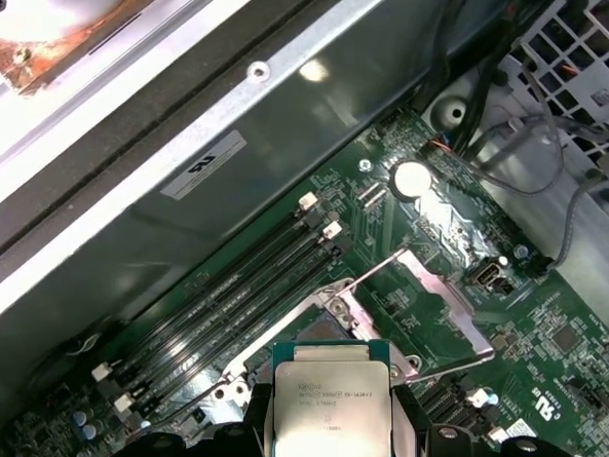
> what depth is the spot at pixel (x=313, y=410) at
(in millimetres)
The camera is 149 millimetres from the spot at pixel (x=313, y=410).
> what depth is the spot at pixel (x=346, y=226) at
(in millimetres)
The camera is 233 millimetres from the spot at pixel (x=346, y=226).
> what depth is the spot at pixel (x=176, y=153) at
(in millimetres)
The camera is 86 millimetres from the spot at pixel (x=176, y=153).
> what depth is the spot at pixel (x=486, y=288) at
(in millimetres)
The camera is 227 millimetres from the spot at pixel (x=486, y=288).
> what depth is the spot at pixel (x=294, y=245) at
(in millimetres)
The camera is 230 millimetres from the spot at pixel (x=294, y=245).
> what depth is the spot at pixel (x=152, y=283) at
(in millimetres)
The camera is 212 millimetres from the spot at pixel (x=152, y=283).
